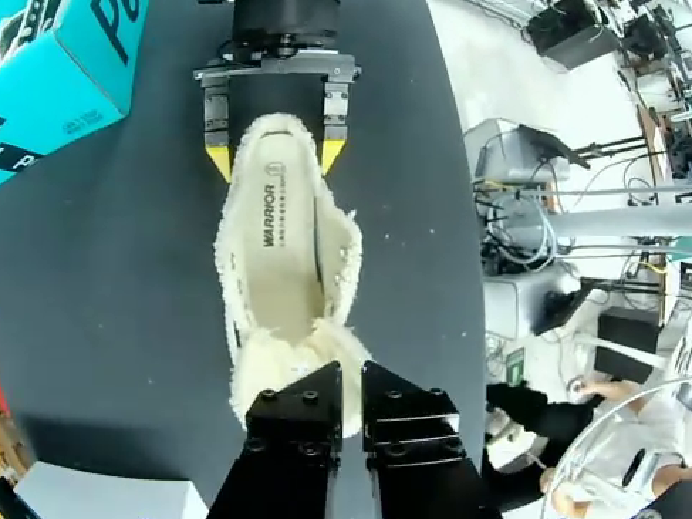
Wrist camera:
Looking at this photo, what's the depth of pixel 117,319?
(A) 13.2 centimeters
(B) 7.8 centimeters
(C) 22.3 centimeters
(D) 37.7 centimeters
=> C
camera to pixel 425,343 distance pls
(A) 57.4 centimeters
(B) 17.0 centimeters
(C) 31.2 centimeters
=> C
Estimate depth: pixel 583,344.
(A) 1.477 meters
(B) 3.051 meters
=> A
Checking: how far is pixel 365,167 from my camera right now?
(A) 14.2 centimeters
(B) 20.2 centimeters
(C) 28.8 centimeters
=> C
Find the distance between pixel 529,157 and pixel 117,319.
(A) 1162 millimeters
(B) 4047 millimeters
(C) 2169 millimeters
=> A
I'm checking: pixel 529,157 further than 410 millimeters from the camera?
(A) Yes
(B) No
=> A
